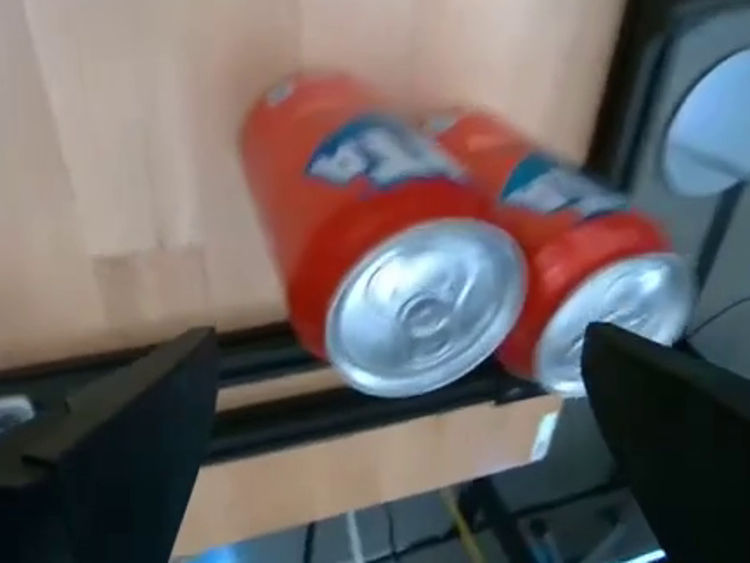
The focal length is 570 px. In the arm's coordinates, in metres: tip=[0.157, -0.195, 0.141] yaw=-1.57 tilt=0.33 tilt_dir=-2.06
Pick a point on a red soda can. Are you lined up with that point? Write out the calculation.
Red soda can: pixel (400, 264)
Going straight down, the gripper lands at: (326, 239)
Gap right in the picture ≈ 0.018 m
Gap up in the picture ≈ -0.005 m
Picture right, in the arm's axes = (cos(yaw), sin(yaw)) = (cos(-1.57), sin(-1.57)) = (0.001, -1.000)
Picture up, in the arm's axes = (-sin(yaw), cos(yaw)) = (1.000, 0.001)
Move = gap right × picture right + gap up × picture up = 0.018 × (0.001, -1.000) + (-0.005) × (1.000, 0.001) = (-0.005, -0.018) m
New position = tip + move = (0.157, -0.195) + (-0.005, -0.018) = (0.152, -0.213) m
Length of the move = √((-0.005)² + (-0.018)²) = 0.019 m
Lined up (within 0.02 m)? 0.019 < 0.02, so yes
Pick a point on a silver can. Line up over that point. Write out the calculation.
Silver can: pixel (432, 291)
Going straight down, the gripper lands at: (326, 239)
Gap right in the picture ≈ 0.028 m
Gap up in the picture ≈ -0.016 m
Picture right, in the arm's axes = (cos(yaw), sin(yaw)) = (cos(-1.57), sin(-1.57)) = (0.001, -1.000)
Picture up, in the arm's axes = (-sin(yaw), cos(yaw)) = (1.000, 0.001)
Move = gap right × picture right + gap up × picture up = 0.028 × (0.001, -1.000) + (-0.016) × (1.000, 0.001) = (-0.016, -0.028) m
New position = tip + move = (0.157, -0.195) + (-0.016, -0.028) = (0.141, -0.223) m
Length of the move = √((-0.016)² + (-0.028)²) = 0.032 m
Lined up already (within 0.02 m)? 0.032 ≥ 0.02, so no
